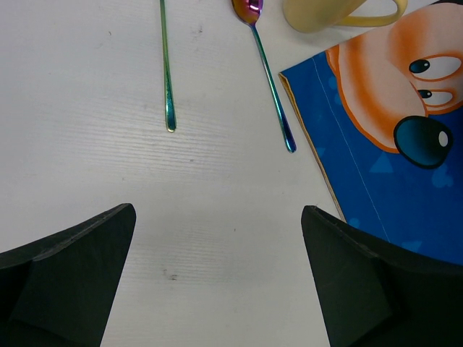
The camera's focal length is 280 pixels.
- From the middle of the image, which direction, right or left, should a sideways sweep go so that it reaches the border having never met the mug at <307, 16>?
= left
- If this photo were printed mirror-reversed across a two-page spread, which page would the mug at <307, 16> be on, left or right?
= left
